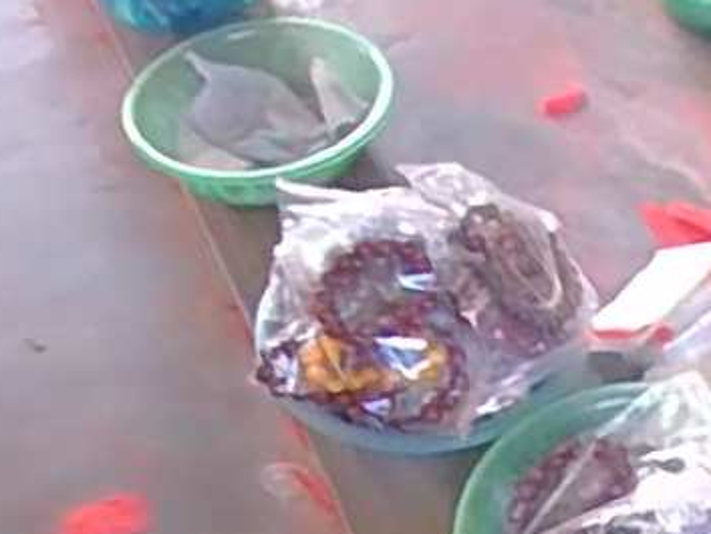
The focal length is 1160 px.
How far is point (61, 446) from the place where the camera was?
1137 millimetres

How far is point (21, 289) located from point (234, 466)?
42.7cm

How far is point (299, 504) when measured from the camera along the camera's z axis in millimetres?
1057

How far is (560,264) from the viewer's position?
82.5 centimetres

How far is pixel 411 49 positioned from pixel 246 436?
0.466 m

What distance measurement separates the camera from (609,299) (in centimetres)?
91.1

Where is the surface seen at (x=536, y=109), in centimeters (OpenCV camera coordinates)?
(17.1, -14.6, 110.7)

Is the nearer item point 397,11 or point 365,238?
point 365,238

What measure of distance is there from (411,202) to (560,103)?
0.325m

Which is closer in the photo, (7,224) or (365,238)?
(365,238)

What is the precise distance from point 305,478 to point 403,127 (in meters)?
0.354

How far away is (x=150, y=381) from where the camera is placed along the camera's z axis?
1.145 metres

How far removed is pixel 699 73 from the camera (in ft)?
3.888

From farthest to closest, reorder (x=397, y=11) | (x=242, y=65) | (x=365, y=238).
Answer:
(x=397, y=11) > (x=242, y=65) > (x=365, y=238)

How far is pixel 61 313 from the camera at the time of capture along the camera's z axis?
4.368 feet

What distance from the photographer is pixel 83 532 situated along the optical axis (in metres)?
1.070

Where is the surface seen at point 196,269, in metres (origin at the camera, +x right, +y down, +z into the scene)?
(-0.175, 0.004, 1.303)

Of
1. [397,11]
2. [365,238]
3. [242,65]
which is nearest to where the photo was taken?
[365,238]

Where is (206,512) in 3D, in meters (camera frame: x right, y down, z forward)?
(-0.139, 0.229, 1.069)

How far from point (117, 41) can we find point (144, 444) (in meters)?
0.827

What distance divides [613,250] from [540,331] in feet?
0.922

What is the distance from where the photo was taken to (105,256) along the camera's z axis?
137.0 centimetres
